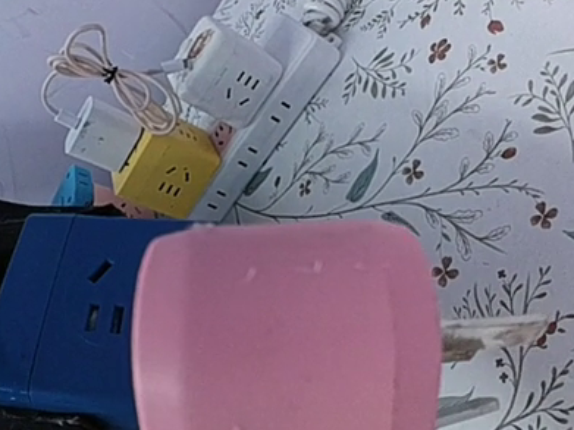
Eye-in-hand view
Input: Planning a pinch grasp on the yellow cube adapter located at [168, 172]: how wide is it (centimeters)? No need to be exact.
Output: 6cm
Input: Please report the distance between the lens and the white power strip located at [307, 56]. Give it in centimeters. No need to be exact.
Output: 34cm
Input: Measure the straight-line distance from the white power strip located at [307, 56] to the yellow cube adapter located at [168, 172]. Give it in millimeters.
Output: 129mm
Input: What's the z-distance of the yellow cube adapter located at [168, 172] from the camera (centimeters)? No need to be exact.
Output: 35cm
